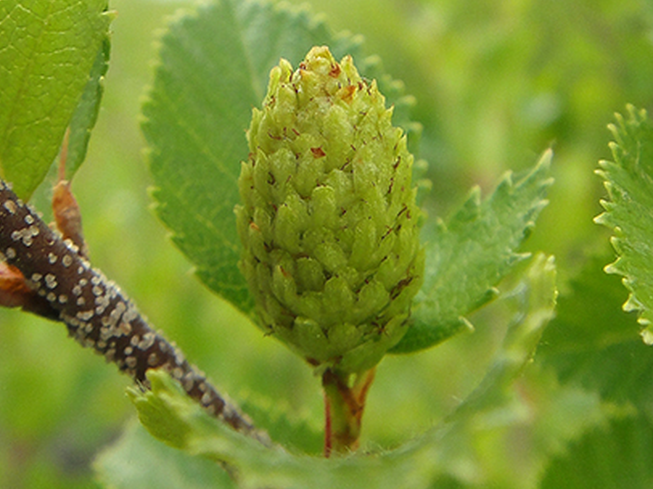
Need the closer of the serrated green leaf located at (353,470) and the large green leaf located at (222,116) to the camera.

The serrated green leaf, by the look of it.

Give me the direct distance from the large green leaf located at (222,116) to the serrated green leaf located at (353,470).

3.5 cm or so.

